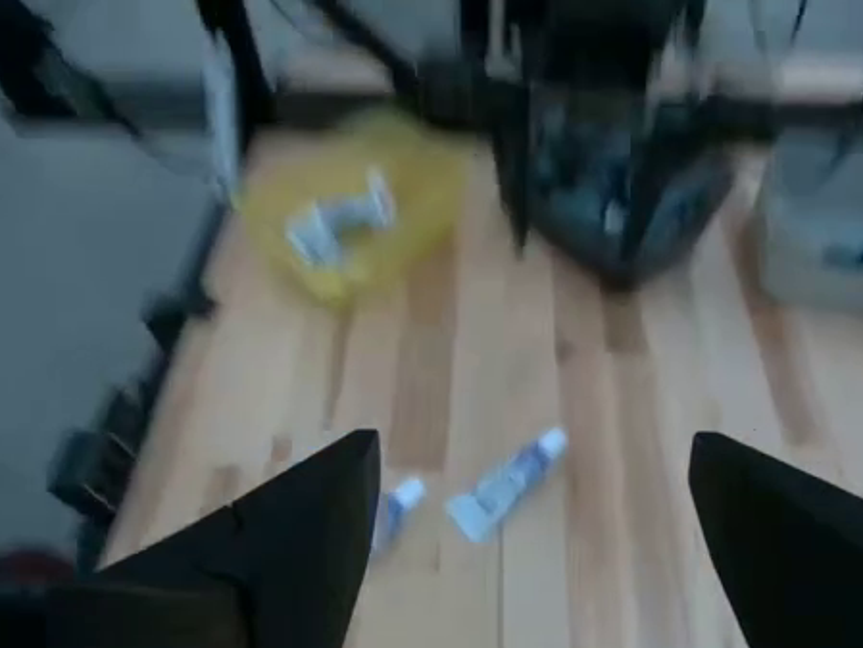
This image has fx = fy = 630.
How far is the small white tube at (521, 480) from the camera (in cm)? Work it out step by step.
True size ≈ 10.2 cm
Opposite edges: (457, 526), (566, 449)
Apparent size = sqrt((566 - 457)^2 + (526 - 449)^2) = 133 px
Distance from the camera = focal length * true size / apparent size = 630 * 10.2 / 133 = 48.3 cm
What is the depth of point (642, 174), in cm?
31.9
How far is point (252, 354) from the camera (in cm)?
52.9
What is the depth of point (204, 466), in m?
0.47
